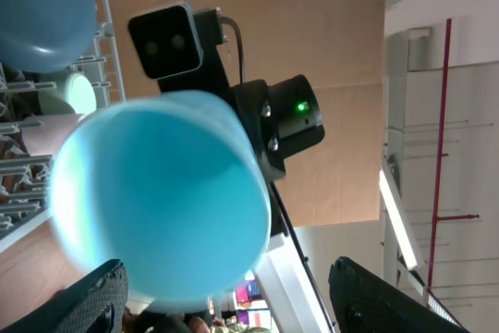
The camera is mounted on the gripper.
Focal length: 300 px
Determine if the end effector, advanced 2.8 cm along its pointing direction, would still be short of the light blue cup at column 160, row 206. (Y/N)
Y.
Is the light blue cup at column 160, row 206 leftwards compared to the claw? (Y/N)
Y.
